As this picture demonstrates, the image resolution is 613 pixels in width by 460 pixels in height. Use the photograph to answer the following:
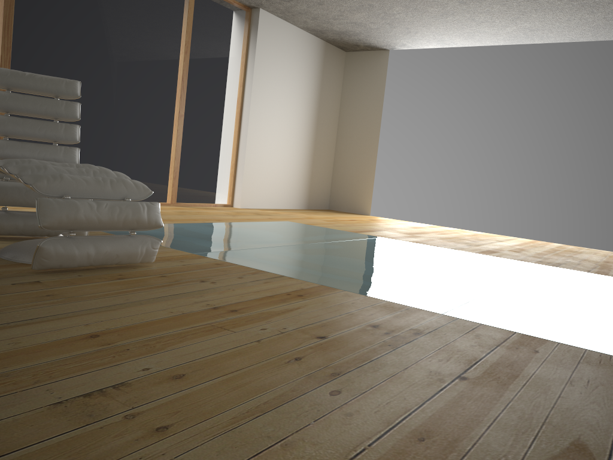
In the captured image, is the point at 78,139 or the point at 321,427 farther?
the point at 78,139

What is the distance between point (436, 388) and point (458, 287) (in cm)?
152

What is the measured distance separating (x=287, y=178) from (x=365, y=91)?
6.21ft

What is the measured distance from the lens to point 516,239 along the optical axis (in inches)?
256

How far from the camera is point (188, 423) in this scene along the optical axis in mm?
1031

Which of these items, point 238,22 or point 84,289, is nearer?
point 84,289

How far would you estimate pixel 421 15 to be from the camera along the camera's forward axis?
238 inches

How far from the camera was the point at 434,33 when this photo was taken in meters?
6.72

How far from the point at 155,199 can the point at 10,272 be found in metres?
3.67

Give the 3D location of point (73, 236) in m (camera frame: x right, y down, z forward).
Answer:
(-0.96, 0.09, 2.18)

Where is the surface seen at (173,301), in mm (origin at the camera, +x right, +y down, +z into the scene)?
(-479, 314, 1908)

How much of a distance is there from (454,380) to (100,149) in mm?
4464

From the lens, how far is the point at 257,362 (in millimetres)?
1399

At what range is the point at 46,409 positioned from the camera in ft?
3.35

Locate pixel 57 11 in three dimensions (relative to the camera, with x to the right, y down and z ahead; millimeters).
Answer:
(-2134, -1736, 4541)

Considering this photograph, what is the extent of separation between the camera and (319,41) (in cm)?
756

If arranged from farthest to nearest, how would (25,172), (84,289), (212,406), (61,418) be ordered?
(25,172)
(84,289)
(212,406)
(61,418)

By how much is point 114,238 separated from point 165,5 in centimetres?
391

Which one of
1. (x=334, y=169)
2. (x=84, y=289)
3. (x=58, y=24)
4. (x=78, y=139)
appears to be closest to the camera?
(x=84, y=289)

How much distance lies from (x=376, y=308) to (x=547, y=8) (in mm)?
4631

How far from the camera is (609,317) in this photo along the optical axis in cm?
245

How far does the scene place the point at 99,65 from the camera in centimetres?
494

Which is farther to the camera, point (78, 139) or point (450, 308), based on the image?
point (78, 139)
